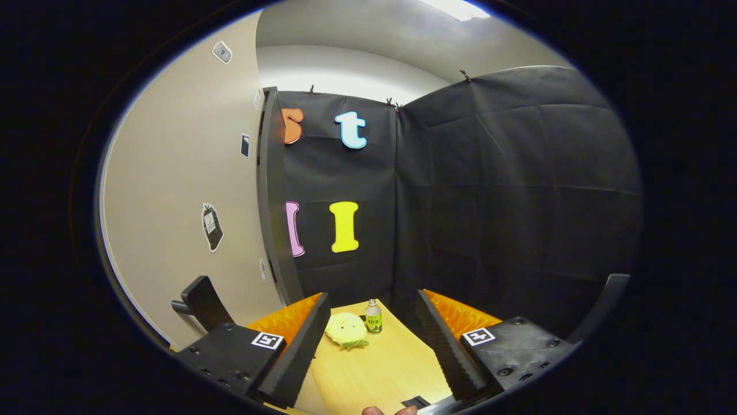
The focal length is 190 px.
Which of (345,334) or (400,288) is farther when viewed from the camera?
(400,288)

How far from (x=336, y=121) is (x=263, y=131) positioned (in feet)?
2.478

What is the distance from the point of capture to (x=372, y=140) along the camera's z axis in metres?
1.067

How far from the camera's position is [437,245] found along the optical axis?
3.141 feet

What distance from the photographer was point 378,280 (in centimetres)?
119.1

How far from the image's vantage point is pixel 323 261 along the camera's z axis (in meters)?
1.001

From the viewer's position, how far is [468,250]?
0.796m

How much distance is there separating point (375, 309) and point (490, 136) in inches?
36.91

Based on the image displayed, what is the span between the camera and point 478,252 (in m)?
0.748

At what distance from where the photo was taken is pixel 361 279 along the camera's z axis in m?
1.129

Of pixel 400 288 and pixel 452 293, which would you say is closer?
pixel 452 293

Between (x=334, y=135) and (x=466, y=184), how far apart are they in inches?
29.32

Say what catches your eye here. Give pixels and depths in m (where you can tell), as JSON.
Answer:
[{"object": "small green-labelled bottle", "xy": [373, 316], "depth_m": 0.609}, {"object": "tall dark post", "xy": [270, 202]}, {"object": "beige wall", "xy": [184, 173]}, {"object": "green fringe", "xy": [352, 344], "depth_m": 0.525}]

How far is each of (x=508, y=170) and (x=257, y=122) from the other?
847 mm

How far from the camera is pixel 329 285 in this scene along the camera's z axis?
3.372 ft

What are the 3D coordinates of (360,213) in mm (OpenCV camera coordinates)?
(-73, -10, 1079)

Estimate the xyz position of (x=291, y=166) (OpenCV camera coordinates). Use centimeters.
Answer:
(-41.1, -27.6, 85.3)
